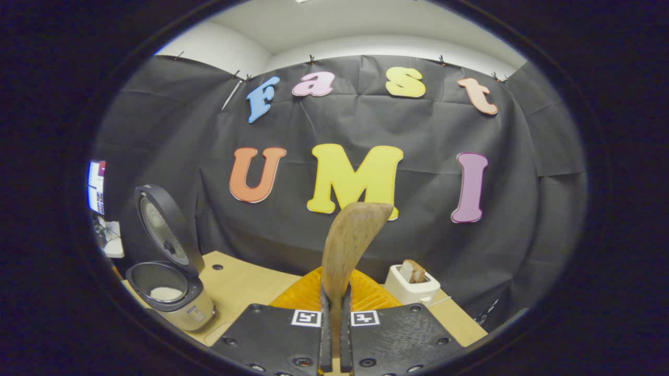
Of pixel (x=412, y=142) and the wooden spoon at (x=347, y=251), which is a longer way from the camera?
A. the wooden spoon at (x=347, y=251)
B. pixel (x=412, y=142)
B.
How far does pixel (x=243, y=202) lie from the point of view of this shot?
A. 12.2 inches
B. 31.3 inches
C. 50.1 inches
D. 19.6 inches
B.
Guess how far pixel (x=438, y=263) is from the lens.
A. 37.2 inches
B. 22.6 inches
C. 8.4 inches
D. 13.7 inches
B.
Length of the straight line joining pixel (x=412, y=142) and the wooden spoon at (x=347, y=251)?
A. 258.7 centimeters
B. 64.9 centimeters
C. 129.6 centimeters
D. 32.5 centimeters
B.
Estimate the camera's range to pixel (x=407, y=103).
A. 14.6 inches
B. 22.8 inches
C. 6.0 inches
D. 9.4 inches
B.
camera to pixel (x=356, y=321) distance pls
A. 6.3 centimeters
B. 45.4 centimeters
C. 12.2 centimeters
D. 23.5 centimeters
A.
